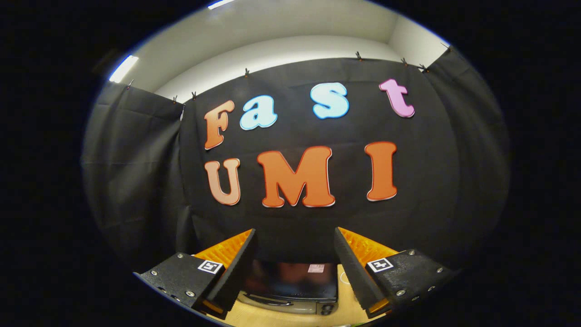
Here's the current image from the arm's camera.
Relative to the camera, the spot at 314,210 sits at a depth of 62.5 cm.
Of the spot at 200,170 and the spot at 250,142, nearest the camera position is the spot at 250,142.
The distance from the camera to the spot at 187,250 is 71.7 cm.
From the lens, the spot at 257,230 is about 71.0 cm away.
